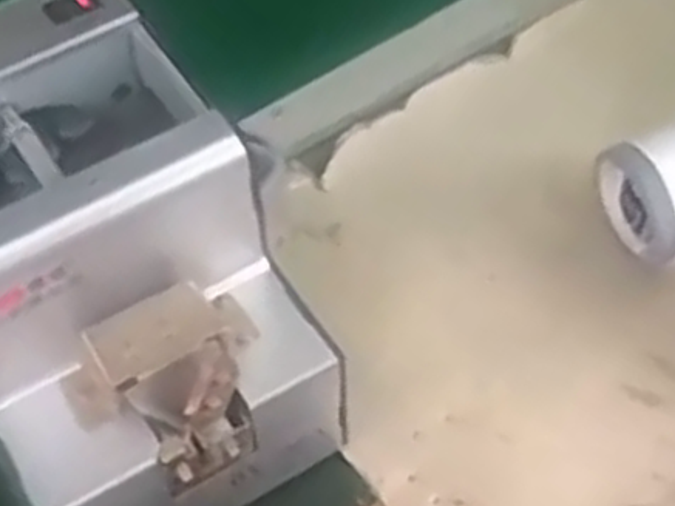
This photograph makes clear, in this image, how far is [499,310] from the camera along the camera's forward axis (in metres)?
0.498

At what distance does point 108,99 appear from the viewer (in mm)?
435

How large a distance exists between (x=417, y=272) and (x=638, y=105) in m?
0.146

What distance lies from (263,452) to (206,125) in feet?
0.437

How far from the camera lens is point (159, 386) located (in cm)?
37.4

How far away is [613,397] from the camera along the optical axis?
18.51 inches

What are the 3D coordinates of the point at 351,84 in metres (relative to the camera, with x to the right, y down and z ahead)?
(0.007, -0.092, 0.591)

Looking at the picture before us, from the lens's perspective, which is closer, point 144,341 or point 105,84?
point 144,341

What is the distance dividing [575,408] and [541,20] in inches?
8.72

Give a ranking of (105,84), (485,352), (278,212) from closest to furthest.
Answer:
(105,84)
(485,352)
(278,212)

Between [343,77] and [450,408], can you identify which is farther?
[343,77]

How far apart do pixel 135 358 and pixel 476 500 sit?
0.159 metres

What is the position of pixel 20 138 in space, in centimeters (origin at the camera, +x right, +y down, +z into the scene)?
(-11.5, -4.2, 39.2)

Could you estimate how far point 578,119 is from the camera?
551 mm

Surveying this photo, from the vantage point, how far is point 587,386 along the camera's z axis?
0.475 metres

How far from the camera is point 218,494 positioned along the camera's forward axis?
0.419 metres

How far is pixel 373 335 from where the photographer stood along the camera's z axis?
0.492 metres

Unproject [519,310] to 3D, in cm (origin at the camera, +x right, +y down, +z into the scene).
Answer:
(8.4, 2.7, 49.8)

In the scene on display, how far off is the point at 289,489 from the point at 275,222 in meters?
0.145

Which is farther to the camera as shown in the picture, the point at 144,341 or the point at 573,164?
the point at 573,164

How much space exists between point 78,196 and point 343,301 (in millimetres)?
170

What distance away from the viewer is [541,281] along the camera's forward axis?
0.509 m

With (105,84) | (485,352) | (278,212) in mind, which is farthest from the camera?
(278,212)
